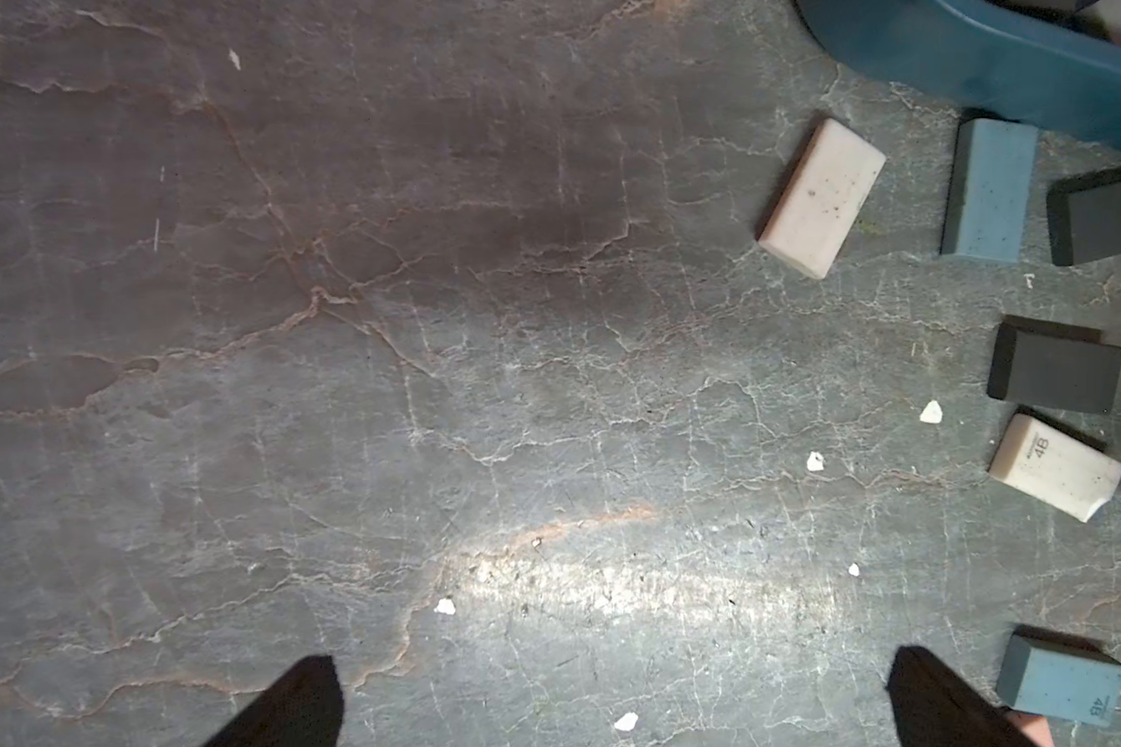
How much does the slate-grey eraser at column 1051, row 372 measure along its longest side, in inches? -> 1.9 in
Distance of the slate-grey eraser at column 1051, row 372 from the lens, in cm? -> 20.7 cm
